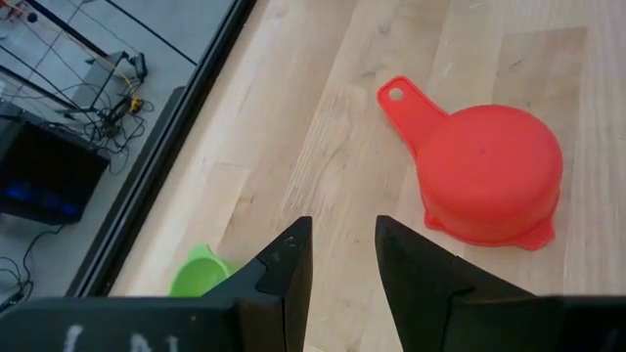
[request] Ignoring the half of the frame that the red measuring cup near (485, 150) is in, which half remains to look at, left or right?
1) right
2) left
[reply] 2) left
[request] To come at the green cup near (205, 270) from its side facing the gripper, should you approach it from its left or right, in the camera's view?
1) right
2) left
[reply] 1) right
[request] Towing the green cup near (205, 270) and the red measuring cup near (485, 150) away from the lens together, is the red measuring cup near (485, 150) the trailing one?
1) yes
2) no
[reply] 1) yes
[request] If the red measuring cup near (485, 150) were nudged slightly leftward in the image, would it get farther sideways from the green cup near (205, 270)?
1) yes
2) no
[reply] 2) no
[request] With only the camera's flash lighting them and equally reflective surfaces, which should I tell someone will look brighter, the red measuring cup near (485, 150) or the green cup near (205, 270)?
1) the green cup
2) the red measuring cup
[reply] 2) the red measuring cup
